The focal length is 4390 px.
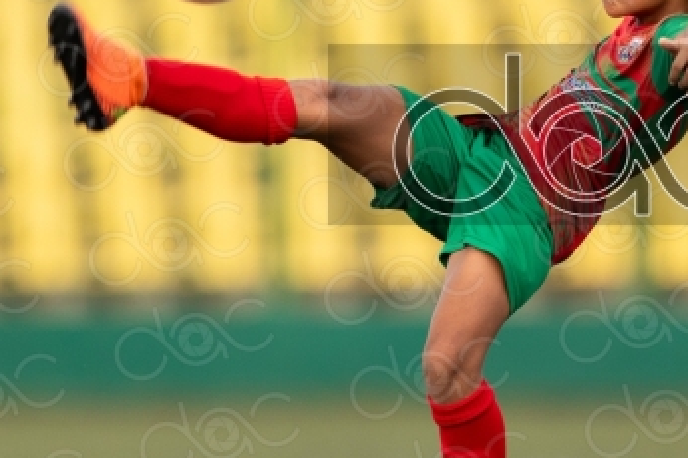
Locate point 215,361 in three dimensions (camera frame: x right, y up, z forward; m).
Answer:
(-0.54, -0.56, 18.63)

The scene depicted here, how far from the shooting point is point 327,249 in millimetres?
18710

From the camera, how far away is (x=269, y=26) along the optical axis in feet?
61.7

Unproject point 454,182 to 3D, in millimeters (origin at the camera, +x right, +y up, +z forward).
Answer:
(220, 93, 8734)

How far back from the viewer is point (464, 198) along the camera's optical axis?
28.5 feet

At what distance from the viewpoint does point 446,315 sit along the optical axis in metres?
8.42

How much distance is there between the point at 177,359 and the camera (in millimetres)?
18644

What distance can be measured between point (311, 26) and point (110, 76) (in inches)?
424

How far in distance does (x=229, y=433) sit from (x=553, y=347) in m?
2.32

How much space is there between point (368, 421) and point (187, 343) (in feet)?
5.89

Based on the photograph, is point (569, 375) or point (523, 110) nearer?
point (523, 110)

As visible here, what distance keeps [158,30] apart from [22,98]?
709 millimetres

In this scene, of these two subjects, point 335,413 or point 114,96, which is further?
point 335,413

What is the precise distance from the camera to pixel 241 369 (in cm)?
1860

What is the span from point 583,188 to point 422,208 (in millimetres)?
337

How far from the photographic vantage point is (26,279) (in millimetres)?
19109

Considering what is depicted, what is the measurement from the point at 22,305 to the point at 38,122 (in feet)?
2.66

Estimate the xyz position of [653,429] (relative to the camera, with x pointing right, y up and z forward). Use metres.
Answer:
(1.16, -0.75, 16.55)

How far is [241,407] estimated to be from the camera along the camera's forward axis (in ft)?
58.7

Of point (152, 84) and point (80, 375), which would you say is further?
point (80, 375)

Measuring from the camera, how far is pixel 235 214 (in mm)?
18818
